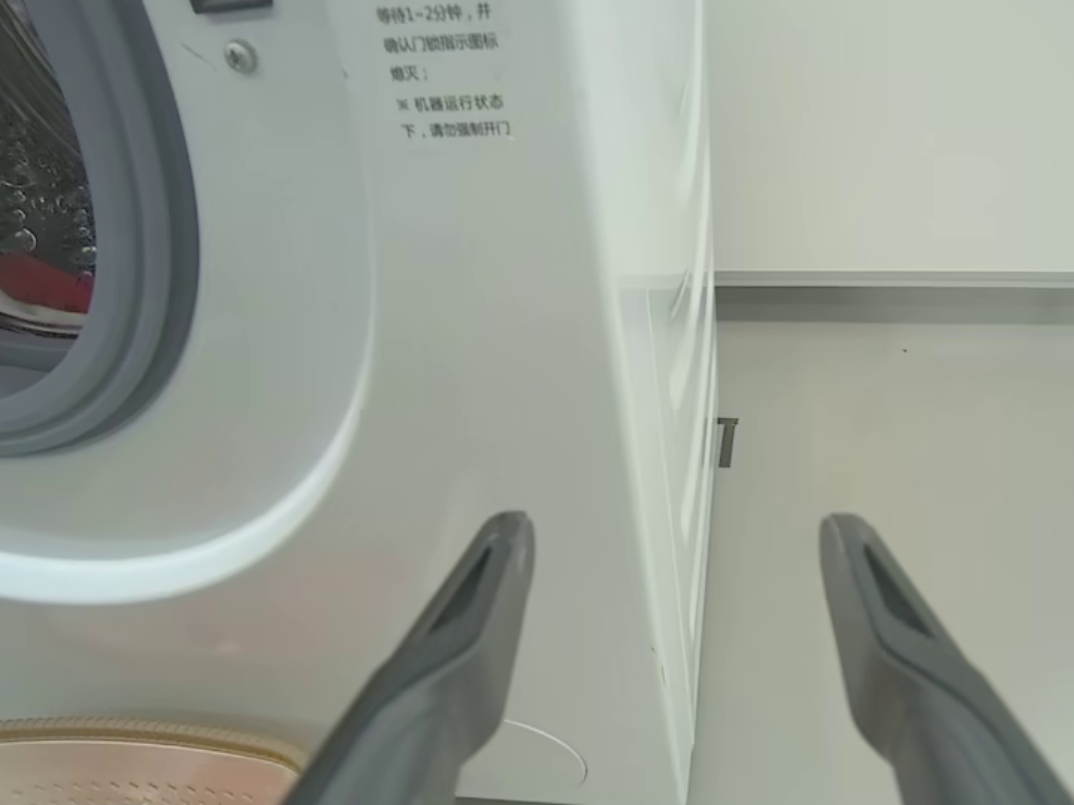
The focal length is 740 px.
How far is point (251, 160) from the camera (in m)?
0.220
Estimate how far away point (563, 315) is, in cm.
22.6
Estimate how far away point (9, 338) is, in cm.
35.4
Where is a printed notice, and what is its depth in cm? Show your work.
Pixel: (430, 11)
Edge pixels: (372, 44), (503, 27)
Apparent size = √((503 − 372)² + (44 − 27)²) = 132 px
Actual size ≈ 3.3 cm
Depth = focal length × actual size ÷ apparent size = 740 × 3.3 ÷ 132 = 18.5 cm
